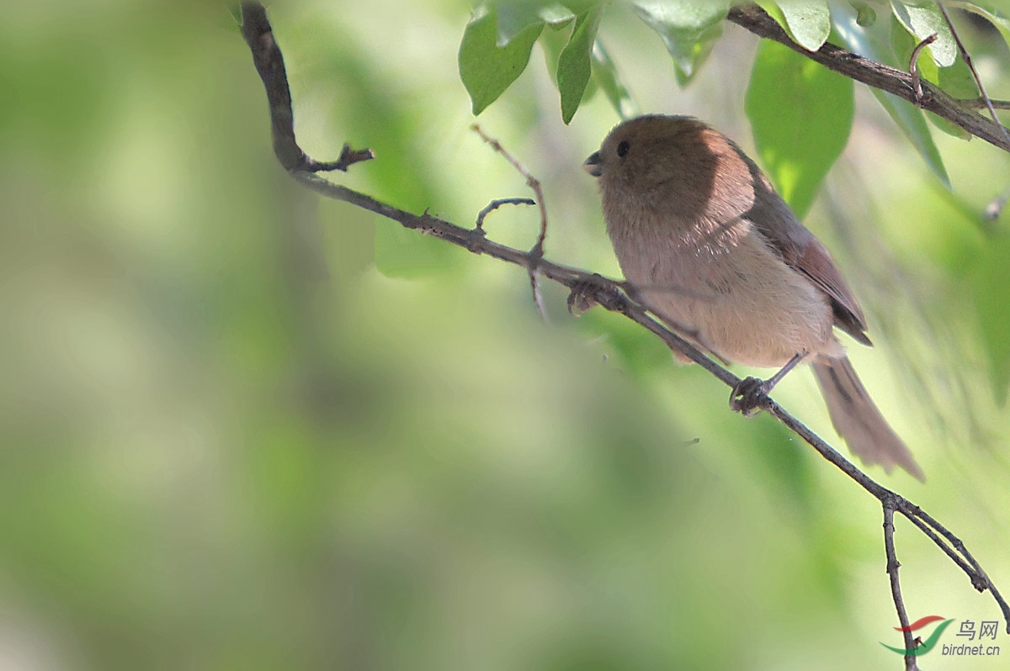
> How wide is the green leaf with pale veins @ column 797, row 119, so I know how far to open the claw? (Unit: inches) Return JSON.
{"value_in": 0.9}
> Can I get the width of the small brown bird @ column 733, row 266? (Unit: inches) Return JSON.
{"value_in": 1.7}
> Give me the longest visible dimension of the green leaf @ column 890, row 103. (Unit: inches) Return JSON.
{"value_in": 1.7}
